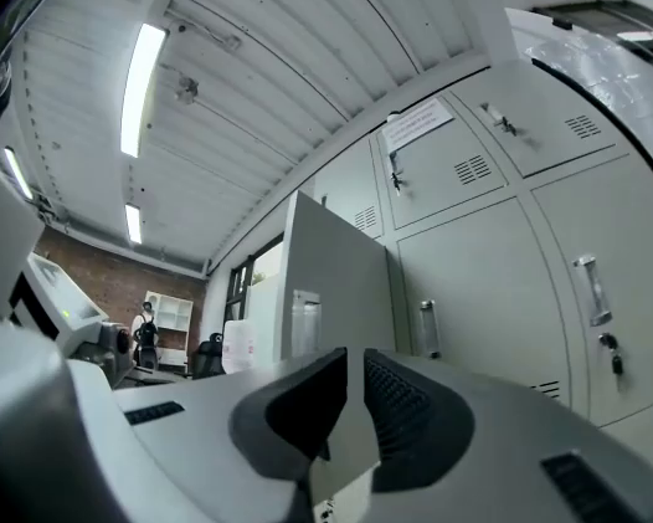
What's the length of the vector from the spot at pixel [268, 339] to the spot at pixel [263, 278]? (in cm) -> approx. 99.5cm
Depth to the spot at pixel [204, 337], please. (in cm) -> approx. 366.3cm
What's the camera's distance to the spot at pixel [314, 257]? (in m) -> approx. 0.259m
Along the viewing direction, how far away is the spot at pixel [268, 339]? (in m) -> approx. 2.236m
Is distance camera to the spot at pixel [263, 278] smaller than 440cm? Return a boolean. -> true
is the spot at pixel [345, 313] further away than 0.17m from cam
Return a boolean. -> true
